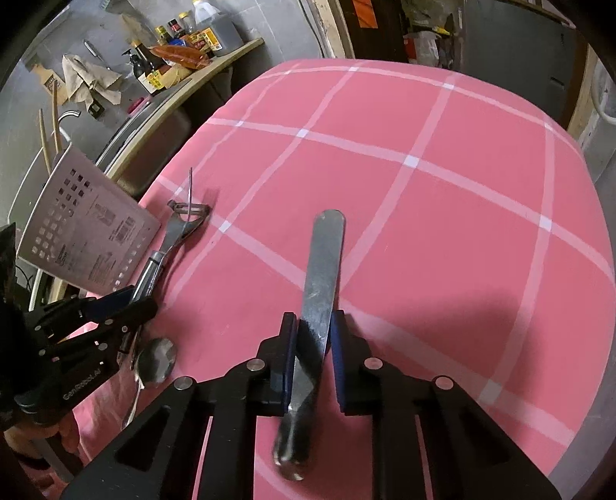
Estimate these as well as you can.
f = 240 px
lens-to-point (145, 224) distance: 20.4 cm
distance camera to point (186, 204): 20.4 cm
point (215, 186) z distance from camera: 21.3 cm
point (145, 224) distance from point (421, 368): 26.7 cm
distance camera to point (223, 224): 18.8 cm
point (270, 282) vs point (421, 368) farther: point (270, 282)
